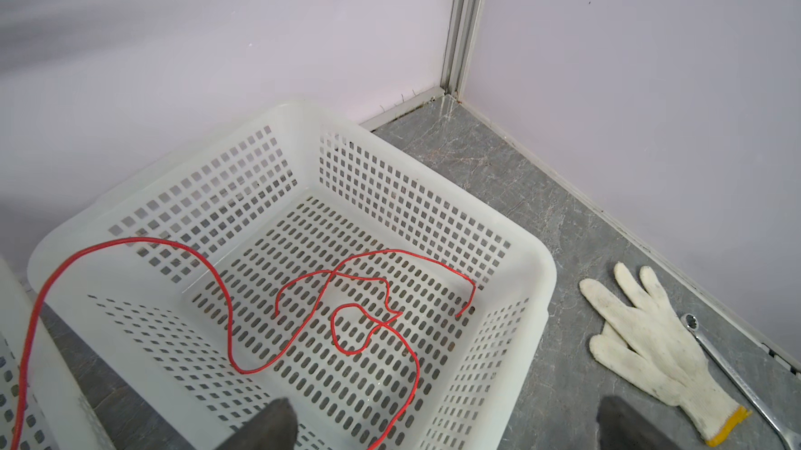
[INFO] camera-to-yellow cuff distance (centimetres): 34.0
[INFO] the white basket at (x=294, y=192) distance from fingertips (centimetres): 36.4
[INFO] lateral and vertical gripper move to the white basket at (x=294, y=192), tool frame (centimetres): left: 18.0, down: 3.2
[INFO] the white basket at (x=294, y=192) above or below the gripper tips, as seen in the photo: above
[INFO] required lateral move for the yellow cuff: right
